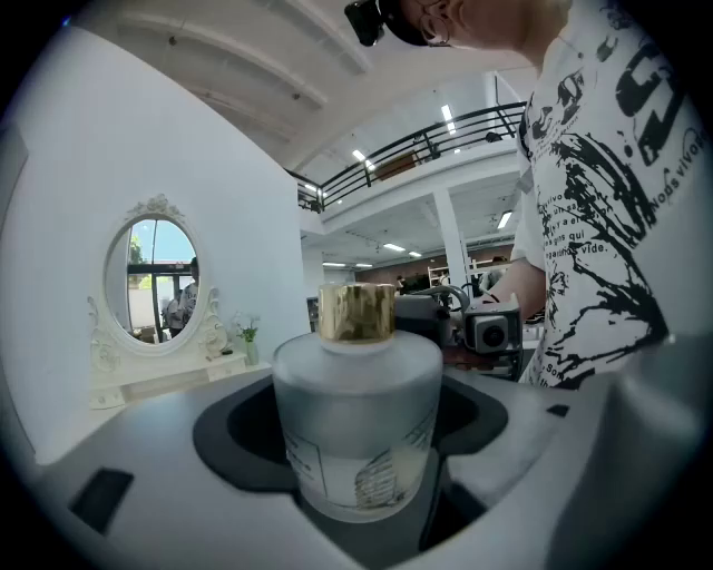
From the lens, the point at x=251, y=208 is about 36 inches away.
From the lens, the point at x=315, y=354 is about 3 inches away.
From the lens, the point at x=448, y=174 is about 84 inches away.
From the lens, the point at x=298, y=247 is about 48 inches away.
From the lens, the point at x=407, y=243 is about 192 inches away.
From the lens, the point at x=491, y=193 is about 97 inches away.
